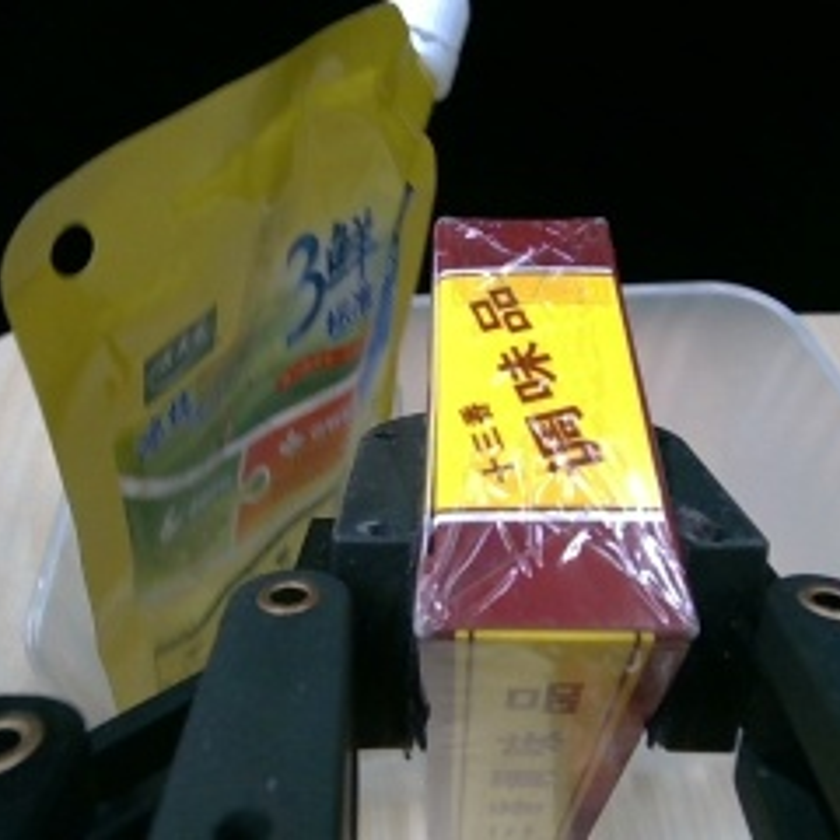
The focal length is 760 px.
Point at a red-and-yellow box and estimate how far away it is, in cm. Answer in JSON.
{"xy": [558, 624], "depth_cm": 6.4}
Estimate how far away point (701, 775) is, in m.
0.247
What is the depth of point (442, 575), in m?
0.067
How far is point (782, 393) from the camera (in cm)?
27.4
